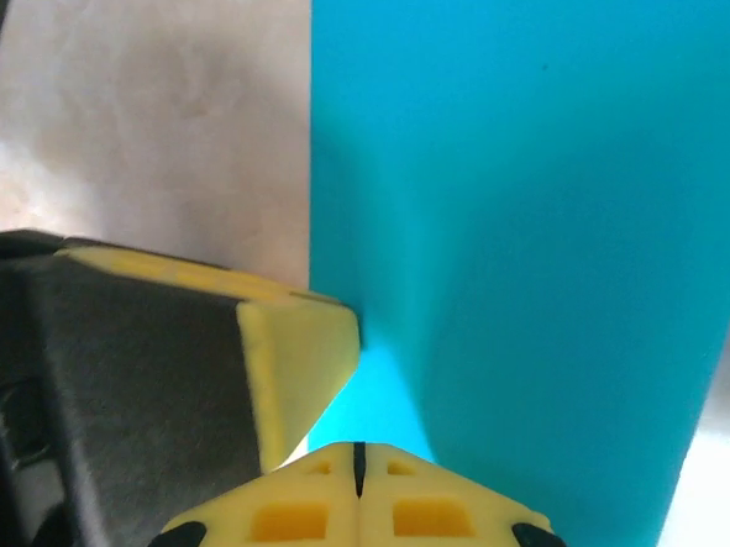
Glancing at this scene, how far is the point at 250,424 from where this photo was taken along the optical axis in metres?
0.094

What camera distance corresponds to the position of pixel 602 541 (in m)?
0.108

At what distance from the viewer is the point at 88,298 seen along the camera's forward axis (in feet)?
0.263

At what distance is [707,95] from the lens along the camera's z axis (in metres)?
0.081

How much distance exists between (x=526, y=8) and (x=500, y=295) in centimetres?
5.6

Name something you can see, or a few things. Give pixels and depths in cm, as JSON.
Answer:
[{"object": "paper", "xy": [531, 231], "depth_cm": 9.9}]

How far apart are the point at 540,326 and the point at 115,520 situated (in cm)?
9.1

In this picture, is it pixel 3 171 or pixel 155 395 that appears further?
pixel 3 171

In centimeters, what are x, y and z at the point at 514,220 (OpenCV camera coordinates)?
(3.1, -1.1, 10.0)

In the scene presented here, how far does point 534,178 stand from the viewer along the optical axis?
9.6 cm

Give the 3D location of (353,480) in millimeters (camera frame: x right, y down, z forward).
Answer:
(-2, 32, 74)

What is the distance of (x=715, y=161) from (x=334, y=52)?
0.254 feet

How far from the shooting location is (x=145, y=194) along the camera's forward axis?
15.0 cm

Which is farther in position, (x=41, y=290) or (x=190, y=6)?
(x=190, y=6)

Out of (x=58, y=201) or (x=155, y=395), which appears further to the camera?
(x=58, y=201)

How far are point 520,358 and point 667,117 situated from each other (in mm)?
54

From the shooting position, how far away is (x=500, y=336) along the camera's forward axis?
0.352 ft

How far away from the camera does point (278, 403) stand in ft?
0.312
